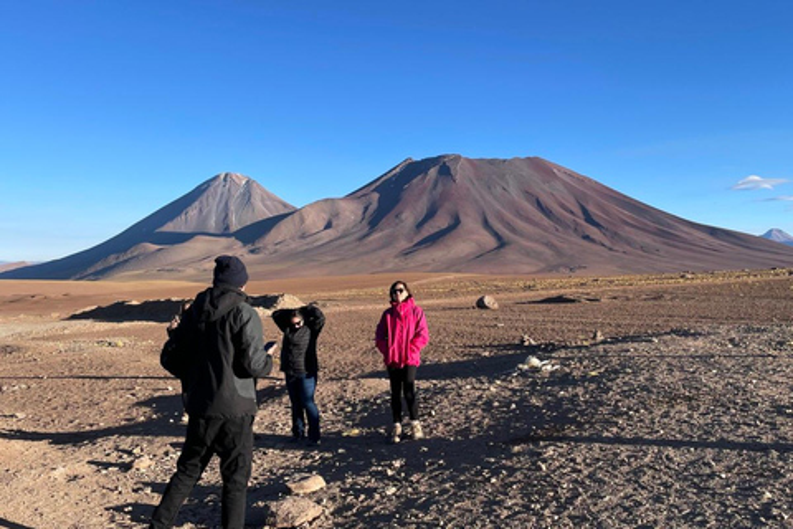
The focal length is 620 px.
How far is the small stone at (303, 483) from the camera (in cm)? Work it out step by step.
Endpoints: (286, 487), (325, 481)
Actual size ≈ 32.4 cm
Apparent size = √((325 - 286)² + (487 - 481)²) = 39 px
Depth = focal length · actual size / apparent size = 620 · 32.4 / 39 = 515.1 cm
